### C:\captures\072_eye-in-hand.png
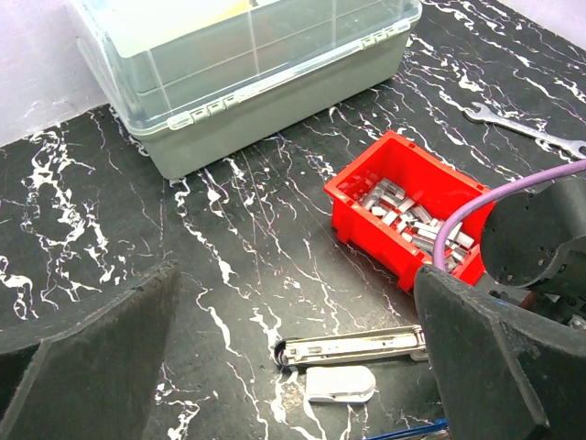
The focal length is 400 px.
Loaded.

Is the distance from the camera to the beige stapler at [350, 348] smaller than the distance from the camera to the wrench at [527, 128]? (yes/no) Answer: Yes.
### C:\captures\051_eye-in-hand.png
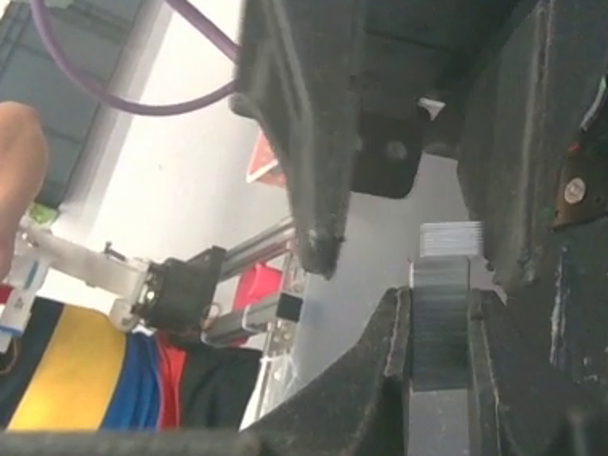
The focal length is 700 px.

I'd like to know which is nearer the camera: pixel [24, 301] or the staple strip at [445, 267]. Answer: The staple strip at [445, 267].
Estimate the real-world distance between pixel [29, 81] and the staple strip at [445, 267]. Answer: 233.1 centimeters.
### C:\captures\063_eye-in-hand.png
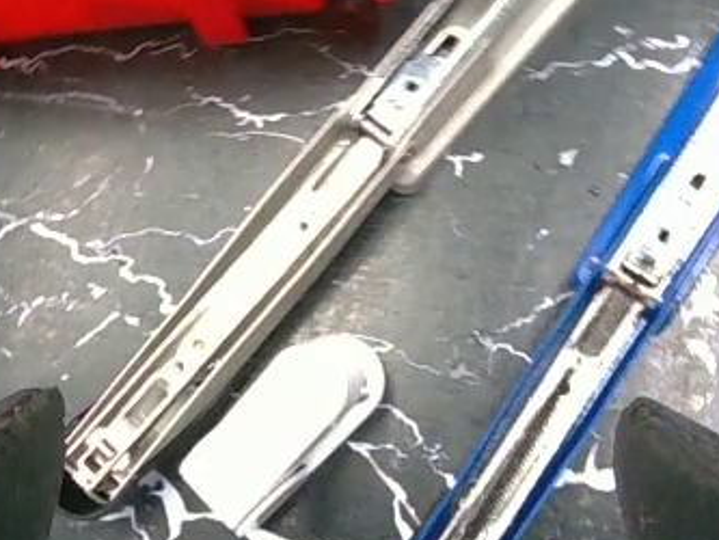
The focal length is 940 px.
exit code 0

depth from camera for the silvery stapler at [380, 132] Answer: 27.6 centimeters.
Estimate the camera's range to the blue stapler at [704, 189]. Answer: 26.2 centimeters.
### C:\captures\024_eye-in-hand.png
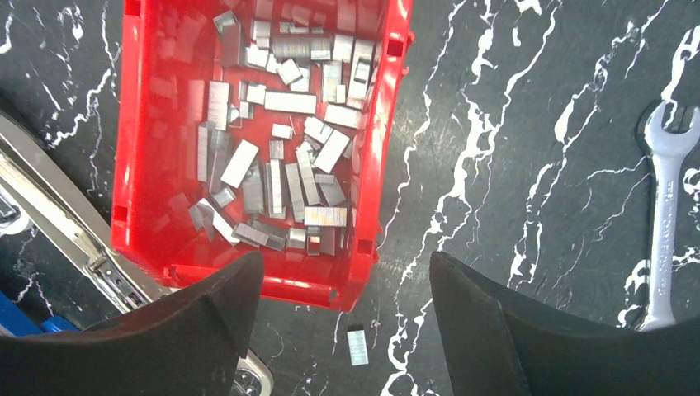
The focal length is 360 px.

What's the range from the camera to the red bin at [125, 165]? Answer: 15.9 centimeters.
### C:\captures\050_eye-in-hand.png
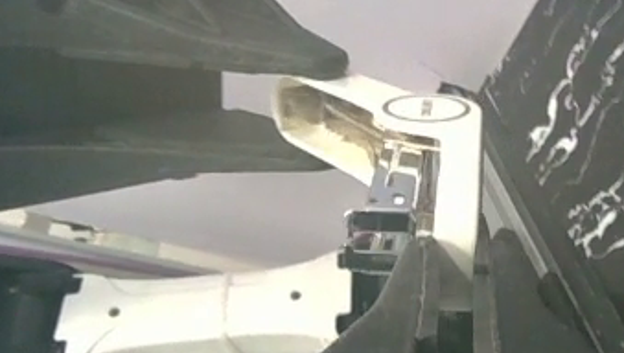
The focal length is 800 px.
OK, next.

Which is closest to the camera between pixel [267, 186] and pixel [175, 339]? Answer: Pixel [175, 339].
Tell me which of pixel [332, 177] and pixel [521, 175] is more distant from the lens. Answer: Pixel [332, 177].
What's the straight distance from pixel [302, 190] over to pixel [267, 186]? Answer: 3.7 centimeters.
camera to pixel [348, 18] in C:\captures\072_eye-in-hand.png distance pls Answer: 48.3 centimeters.
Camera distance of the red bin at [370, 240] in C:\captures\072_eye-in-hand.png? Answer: 43.3 centimeters.
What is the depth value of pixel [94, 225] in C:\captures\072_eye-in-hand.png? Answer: 49.7 centimeters.
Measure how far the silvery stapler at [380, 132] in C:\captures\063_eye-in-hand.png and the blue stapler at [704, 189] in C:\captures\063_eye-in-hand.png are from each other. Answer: 9.3 centimeters.
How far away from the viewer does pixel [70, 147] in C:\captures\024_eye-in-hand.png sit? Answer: 23.3 centimeters.
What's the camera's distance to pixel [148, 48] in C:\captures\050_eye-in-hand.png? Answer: 23.0 centimeters.
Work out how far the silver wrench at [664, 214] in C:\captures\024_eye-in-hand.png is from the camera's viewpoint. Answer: 24.3 centimeters.
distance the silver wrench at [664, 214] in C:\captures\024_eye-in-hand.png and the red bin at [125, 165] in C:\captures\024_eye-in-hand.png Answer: 32.9 centimeters.
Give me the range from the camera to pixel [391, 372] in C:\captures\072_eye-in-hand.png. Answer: 39.2 centimeters.
